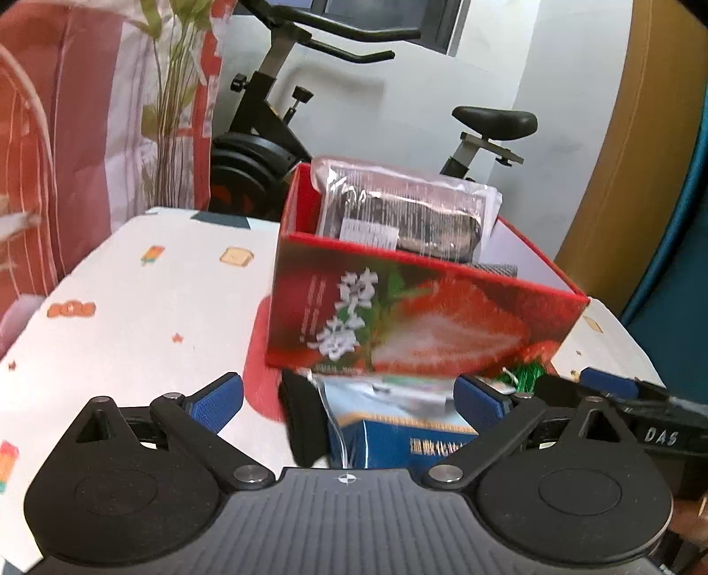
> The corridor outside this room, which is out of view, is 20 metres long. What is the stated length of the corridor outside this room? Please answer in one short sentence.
The corridor is 20 metres long.
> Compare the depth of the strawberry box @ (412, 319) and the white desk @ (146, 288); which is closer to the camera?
The strawberry box is nearer.
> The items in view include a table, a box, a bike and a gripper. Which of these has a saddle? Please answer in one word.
Bike
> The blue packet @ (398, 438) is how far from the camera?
19.4 cm from the camera.
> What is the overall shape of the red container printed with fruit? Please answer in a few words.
A rectangular box shape
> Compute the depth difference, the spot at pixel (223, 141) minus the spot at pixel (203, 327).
Close to 47.5 cm.
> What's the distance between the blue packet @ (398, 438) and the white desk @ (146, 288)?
About 30.8 cm, straight-line.
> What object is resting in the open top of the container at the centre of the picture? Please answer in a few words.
A clear-wrapped dark packet
